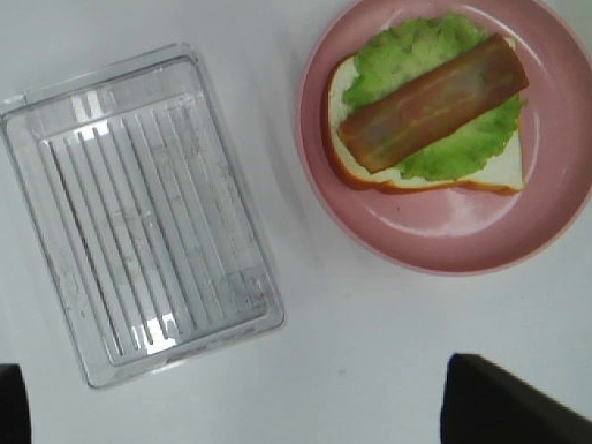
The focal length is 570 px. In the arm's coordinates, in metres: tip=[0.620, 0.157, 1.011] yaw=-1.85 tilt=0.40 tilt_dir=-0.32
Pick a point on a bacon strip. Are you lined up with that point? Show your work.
Bacon strip: pixel (389, 129)
Spot straight below the gripper: (216, 307)
Error right in the picture ~ 0.112 m
Error up in the picture ~ 0.122 m
Picture right, in the arm's axes = (cos(yaw), sin(yaw)) = (cos(-1.85), sin(-1.85)) = (-0.276, -0.961)
Picture up, in the arm's axes = (-sin(yaw), cos(yaw)) = (0.961, -0.276)
Move = error right * picture right + error up * picture up = 0.112 * (-0.276, -0.961) + 0.122 * (0.961, -0.276) = (0.086, -0.141) m
New position = tip + move = (0.620, 0.157) + (0.086, -0.141) = (0.706, 0.016) m
Distance to move = sqrt(0.086**2 + (-0.141)**2) = 0.165 m
Lined up (within 0.02 m)? 0.165 >= 0.02, so no
